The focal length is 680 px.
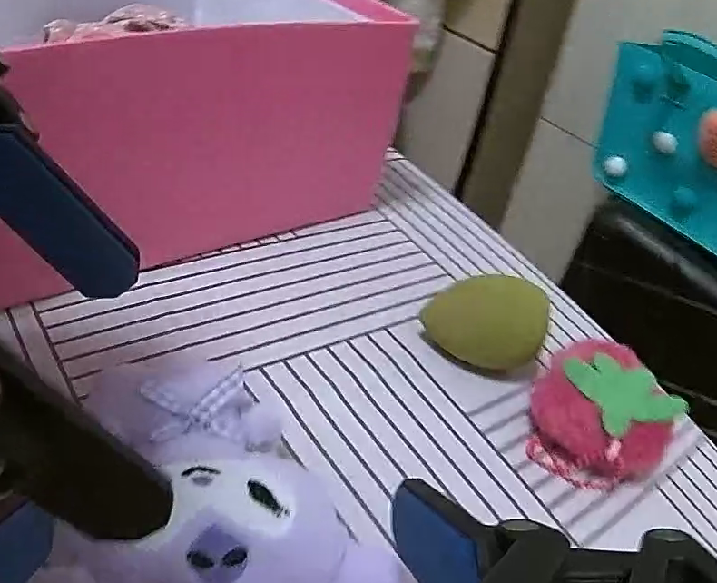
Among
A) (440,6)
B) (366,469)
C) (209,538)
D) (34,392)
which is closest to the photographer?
(34,392)

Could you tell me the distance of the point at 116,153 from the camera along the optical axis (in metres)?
0.234

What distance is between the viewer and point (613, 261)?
2.637 ft

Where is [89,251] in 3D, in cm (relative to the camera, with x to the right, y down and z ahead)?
(-6.3, -1.0, 15.0)

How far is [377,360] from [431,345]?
3.0 centimetres

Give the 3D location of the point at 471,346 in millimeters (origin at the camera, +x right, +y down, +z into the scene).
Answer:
(47, 22, 278)

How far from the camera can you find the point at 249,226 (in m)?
0.309

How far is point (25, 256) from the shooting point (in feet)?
0.760

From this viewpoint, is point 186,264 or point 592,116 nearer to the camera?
point 186,264

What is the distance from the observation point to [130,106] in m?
0.226

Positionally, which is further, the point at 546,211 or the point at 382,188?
the point at 546,211

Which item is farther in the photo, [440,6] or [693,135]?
[440,6]

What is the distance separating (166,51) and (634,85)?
0.686 m

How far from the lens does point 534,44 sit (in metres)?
0.983

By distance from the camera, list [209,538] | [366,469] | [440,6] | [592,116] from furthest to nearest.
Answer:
[440,6] → [592,116] → [366,469] → [209,538]

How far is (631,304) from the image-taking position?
798mm

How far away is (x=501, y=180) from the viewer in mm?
1209

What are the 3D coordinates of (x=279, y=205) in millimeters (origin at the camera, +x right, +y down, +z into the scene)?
(-36, -40, 314)

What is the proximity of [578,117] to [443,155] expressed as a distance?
15.23 inches

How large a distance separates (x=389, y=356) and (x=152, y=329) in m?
0.098

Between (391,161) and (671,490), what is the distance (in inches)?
10.18

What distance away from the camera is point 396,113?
0.331 meters

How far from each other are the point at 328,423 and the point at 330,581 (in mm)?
81
